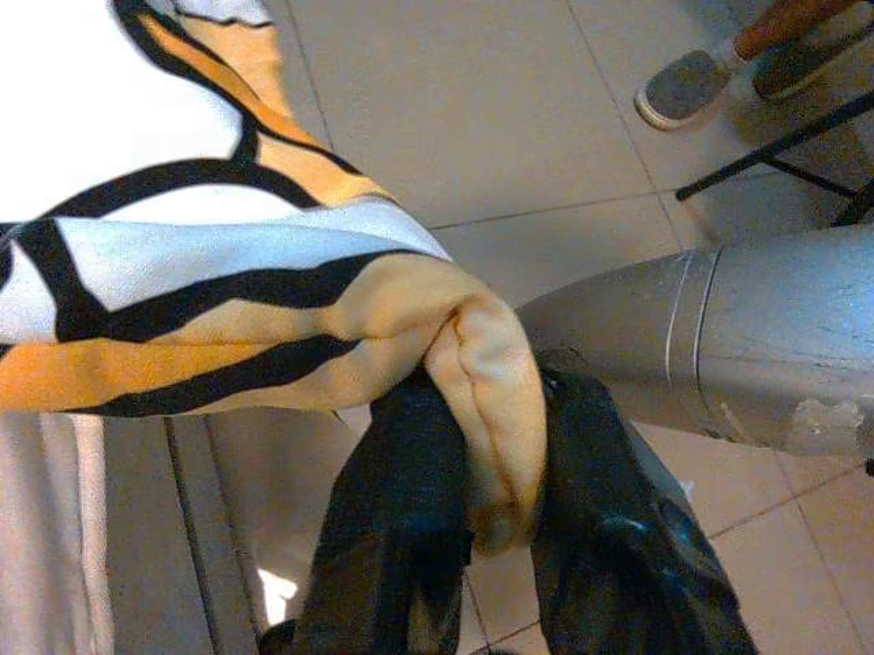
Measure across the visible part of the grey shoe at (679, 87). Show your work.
Actual size ≈ 10.8 cm
Edge pixels: (663, 68), (700, 112)
Size in the image = √((700 − 663)² + (112 − 68)²) = 57 px
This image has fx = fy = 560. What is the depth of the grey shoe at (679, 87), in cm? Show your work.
Depth = focal length × actual size ÷ size in the image = 560 × 10.8 ÷ 57 = 106.1 cm
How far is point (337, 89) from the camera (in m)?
0.835
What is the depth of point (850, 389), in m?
0.187
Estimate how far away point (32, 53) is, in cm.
10.6
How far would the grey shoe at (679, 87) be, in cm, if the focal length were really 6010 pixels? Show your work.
Depth = focal length × actual size ÷ size in the image = 6010 × 10.8 ÷ 57 = 1138.7 cm
